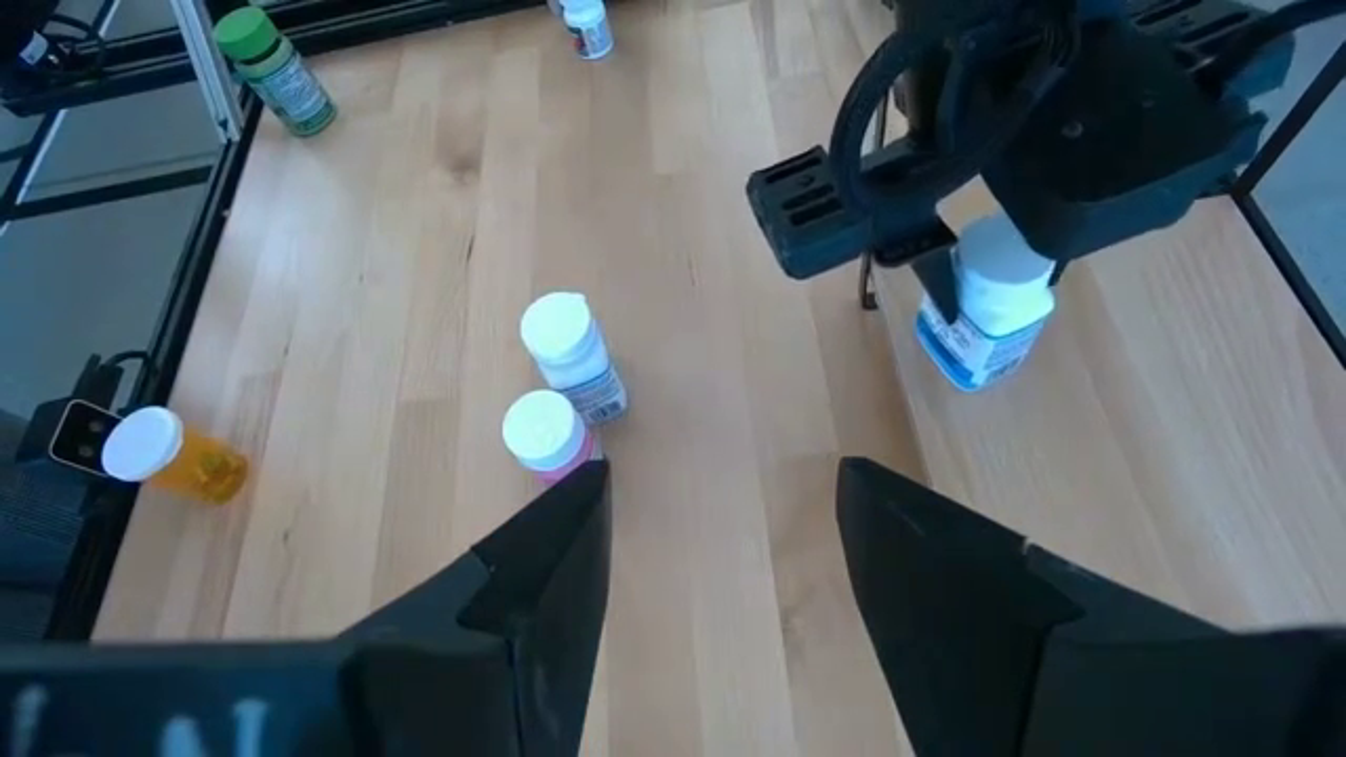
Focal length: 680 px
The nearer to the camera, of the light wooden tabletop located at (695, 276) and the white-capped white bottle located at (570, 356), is the white-capped white bottle.
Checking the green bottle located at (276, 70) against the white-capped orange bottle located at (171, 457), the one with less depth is the white-capped orange bottle.
